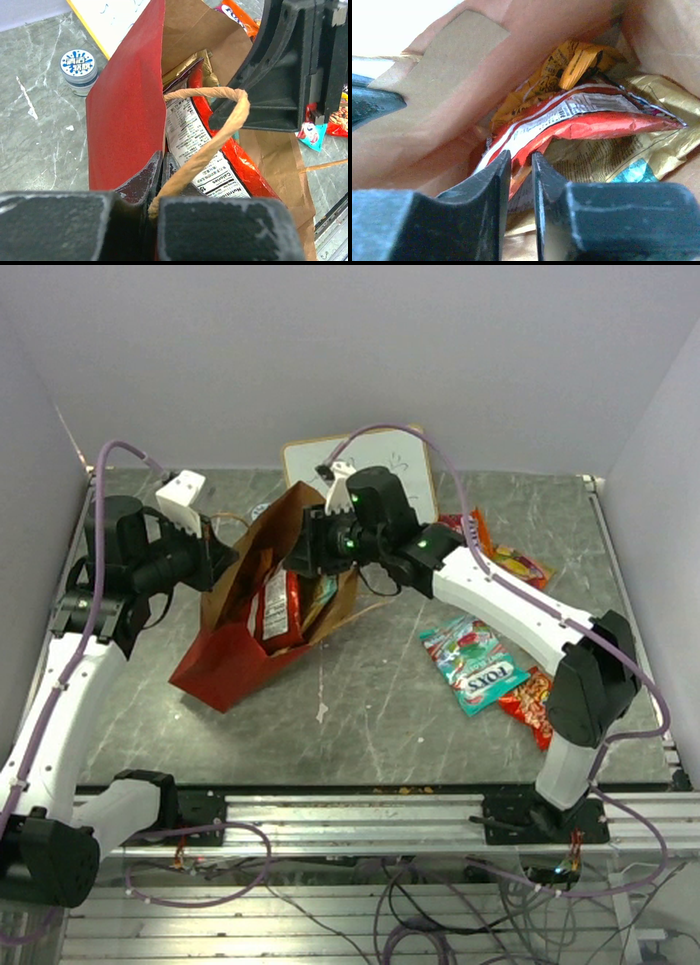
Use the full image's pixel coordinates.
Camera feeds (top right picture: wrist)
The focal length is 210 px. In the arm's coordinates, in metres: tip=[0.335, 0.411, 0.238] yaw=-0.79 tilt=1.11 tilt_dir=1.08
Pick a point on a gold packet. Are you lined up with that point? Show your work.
Gold packet: at (658, 144)
Going straight down, the gripper lands at: (577, 156)
Error right in the image ≈ 0.081 m
Error up in the image ≈ 0.007 m
Image right, in the arm's axes = (cos(yaw), sin(yaw)) = (cos(-0.79), sin(-0.79)) = (0.704, -0.710)
Image up, in the arm's axes = (-sin(yaw), cos(yaw)) = (0.710, 0.704)
Move = error right · image right + error up · image up = 0.081 · (0.704, -0.710) + 0.007 · (0.710, 0.704) = (0.062, -0.053) m
Goal = tip + move = (0.335, 0.411) + (0.062, -0.053) = (0.397, 0.358) m
Length of the move = √(0.062² + (-0.053)²) = 0.082 m
Lined up (within 0.02 m)? 0.082 ≥ 0.02, so no
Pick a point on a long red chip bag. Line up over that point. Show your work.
Long red chip bag: at (591, 125)
Going straight down, the gripper lands at: (577, 156)
Error right in the image ≈ 0.042 m
Error up in the image ≈ 0.019 m
Image right, in the arm's axes = (cos(yaw), sin(yaw)) = (cos(-0.79), sin(-0.79)) = (0.704, -0.710)
Image up, in the arm's axes = (-sin(yaw), cos(yaw)) = (0.710, 0.704)
Move = error right · image right + error up · image up = 0.042 · (0.704, -0.710) + 0.019 · (0.710, 0.704) = (0.043, -0.016) m
Goal = tip + move = (0.335, 0.411) + (0.043, -0.016) = (0.378, 0.395) m
Length of the move = √(0.043² + (-0.016)²) = 0.046 m
Lined up already (within 0.02 m)? 0.046 ≥ 0.02, so no
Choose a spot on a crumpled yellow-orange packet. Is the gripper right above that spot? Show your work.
Crumpled yellow-orange packet: at (569, 68)
Going straight down, the gripper lands at: (577, 156)
Error right in the image ≈ 0.005 m, ignoring height (the point only appears left of the landing spot because of the viewpoint)
Error up in the image ≈ 0.093 m
Image right, in the arm's axes = (cos(yaw), sin(yaw)) = (cos(-0.79), sin(-0.79)) = (0.704, -0.710)
Image up, in the arm's axes = (-sin(yaw), cos(yaw)) = (0.710, 0.704)
Move = error right · image right + error up · image up = 0.005 · (0.704, -0.710) + 0.093 · (0.710, 0.704) = (0.070, 0.062) m
Goal = tip + move = (0.335, 0.411) + (0.070, 0.062) = (0.405, 0.473) m
Length of the move = √(0.070² + 0.062²) = 0.094 m
Lined up (within 0.02 m)? 0.094 ≥ 0.02, so no
